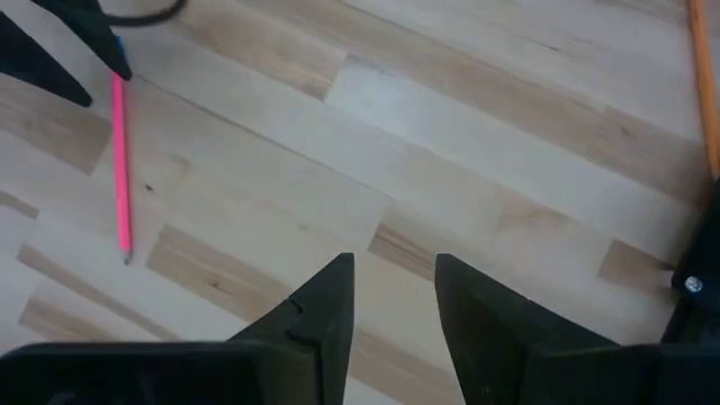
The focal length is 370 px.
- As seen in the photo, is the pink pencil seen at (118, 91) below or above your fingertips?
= above
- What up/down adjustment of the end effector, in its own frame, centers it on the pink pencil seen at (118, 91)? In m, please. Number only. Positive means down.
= -0.039
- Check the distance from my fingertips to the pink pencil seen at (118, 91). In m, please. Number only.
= 0.299
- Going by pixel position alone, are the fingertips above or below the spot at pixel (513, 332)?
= above
